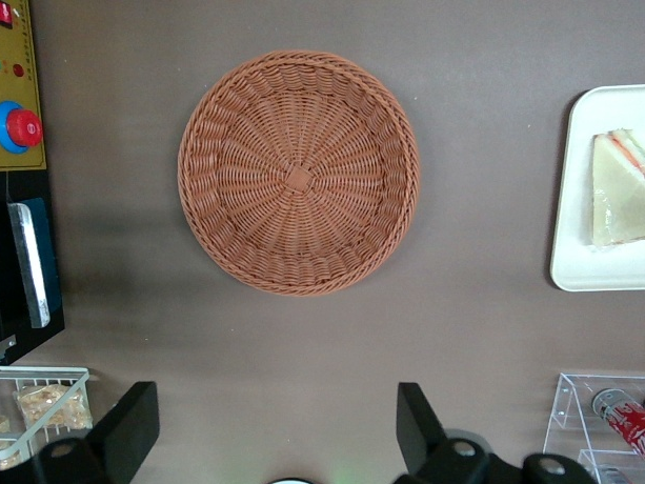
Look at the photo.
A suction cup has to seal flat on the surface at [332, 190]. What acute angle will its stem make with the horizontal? 89°.
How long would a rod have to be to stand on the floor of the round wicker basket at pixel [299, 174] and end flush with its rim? 4.5 cm.
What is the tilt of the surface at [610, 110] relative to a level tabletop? 1°.
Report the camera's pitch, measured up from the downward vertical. 15°.
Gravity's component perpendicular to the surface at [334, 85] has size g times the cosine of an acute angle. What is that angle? 61°.
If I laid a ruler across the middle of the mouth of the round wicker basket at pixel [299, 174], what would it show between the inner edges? 27.2 cm.
